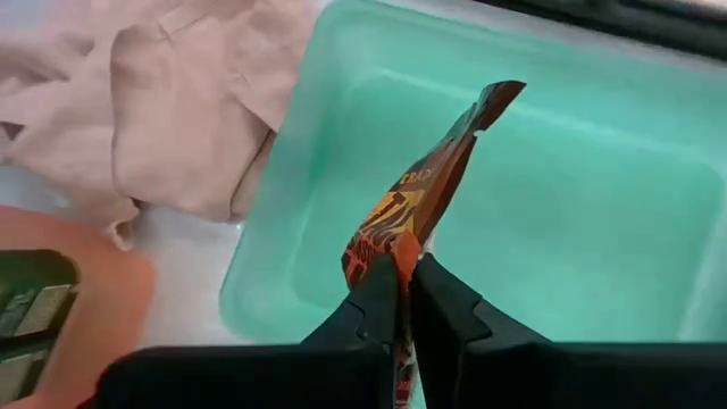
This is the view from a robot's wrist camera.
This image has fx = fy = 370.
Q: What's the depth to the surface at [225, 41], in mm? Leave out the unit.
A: 271
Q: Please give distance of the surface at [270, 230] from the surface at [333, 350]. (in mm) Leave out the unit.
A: 231
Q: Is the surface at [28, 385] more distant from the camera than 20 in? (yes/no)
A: No.
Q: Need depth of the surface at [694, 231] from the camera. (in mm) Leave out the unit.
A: 220
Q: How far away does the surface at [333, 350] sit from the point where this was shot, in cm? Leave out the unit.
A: 3.5
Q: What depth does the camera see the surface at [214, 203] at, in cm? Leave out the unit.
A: 24.9
